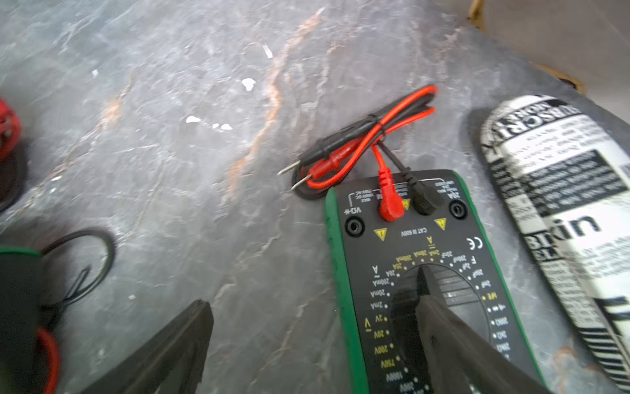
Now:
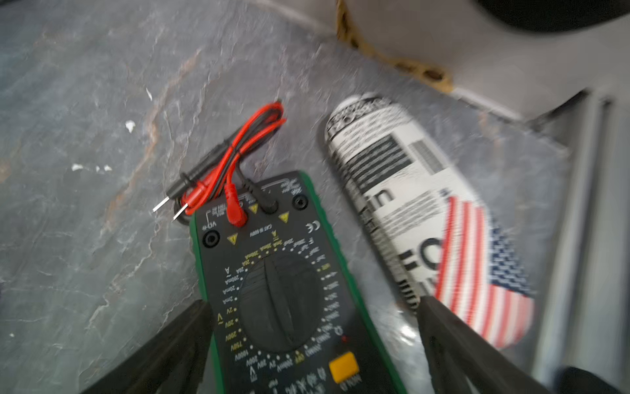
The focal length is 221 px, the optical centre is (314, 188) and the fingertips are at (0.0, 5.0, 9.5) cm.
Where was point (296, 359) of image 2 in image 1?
out of view
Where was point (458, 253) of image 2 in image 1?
out of view
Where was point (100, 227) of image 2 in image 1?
[222, 193]
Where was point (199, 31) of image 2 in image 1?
out of view
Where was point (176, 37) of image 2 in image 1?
out of view
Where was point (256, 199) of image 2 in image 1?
[411, 193]
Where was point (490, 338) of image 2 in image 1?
out of view
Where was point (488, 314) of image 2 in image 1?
out of view
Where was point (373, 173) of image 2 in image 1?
[571, 193]
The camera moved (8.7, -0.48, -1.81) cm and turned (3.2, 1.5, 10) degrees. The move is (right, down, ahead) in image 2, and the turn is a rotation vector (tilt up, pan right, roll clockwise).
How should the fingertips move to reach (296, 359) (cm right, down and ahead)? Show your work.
Same point in image 1: out of view, so can't triangulate
Depth by eye ≈ 10.1 cm
Right of the camera ≈ -0.8 cm
Down from the camera ≈ 7.3 cm
From the fingertips = (right, down, depth) - fingertips = (-0.8, 7.3, 10.1) - (0.0, 5.0, 9.5) = (-0.8, 2.3, 0.6) cm
Would the fingertips close on that exact spot? no
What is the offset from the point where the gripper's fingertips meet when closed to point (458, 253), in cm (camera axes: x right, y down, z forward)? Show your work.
Same point in image 1: out of view, so can't triangulate
Depth by eye ≈ 10.9 cm
Right of the camera = (x - centre x) × depth / focal length = (458 - 314) × 10.9 / 221 = 7.1 cm
Down from the camera = (y - centre y) × depth / focal length = (253 - 188) × 10.9 / 221 = 3.2 cm
From the fingertips = (right, down, depth) - fingertips = (7.1, 3.2, 10.9) - (0.0, 5.0, 9.5) = (7.1, -1.8, 1.4) cm
Would the fingertips close on that exact spot? no
